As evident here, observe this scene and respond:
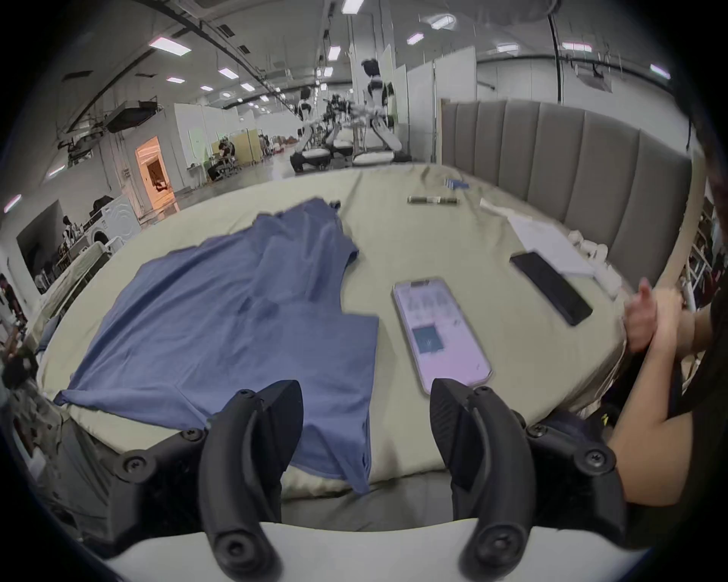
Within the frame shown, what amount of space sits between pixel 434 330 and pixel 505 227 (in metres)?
0.357

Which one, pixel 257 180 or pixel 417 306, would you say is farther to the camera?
pixel 257 180

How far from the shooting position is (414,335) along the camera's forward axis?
223 mm

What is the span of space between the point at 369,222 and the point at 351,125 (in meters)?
3.841

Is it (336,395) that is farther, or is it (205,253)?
(205,253)

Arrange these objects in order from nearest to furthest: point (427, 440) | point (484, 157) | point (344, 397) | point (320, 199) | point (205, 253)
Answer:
point (427, 440), point (344, 397), point (205, 253), point (320, 199), point (484, 157)

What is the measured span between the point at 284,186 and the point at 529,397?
3.237 feet

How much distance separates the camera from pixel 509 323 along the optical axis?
0.225m

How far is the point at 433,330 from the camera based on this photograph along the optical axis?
0.227m

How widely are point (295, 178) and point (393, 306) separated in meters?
0.935

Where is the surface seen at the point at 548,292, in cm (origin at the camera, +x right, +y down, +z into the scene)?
(27.9, 0.2, 24.8)

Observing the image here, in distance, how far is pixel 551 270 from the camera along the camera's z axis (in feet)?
0.930

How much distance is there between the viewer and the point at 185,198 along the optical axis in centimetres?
433.7

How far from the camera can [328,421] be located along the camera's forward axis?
0.528 ft

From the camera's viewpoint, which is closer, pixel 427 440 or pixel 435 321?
pixel 427 440

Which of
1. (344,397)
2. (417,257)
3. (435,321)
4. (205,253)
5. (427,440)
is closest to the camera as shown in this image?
(427,440)

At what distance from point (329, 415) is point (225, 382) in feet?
0.406

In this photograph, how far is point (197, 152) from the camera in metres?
4.609

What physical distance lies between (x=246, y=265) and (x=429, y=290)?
310mm

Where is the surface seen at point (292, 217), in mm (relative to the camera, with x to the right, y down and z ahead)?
(-160, -164, 447)

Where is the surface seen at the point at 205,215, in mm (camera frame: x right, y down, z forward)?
(-629, -302, 674)

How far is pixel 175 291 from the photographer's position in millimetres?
310

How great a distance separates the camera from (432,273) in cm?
30.5
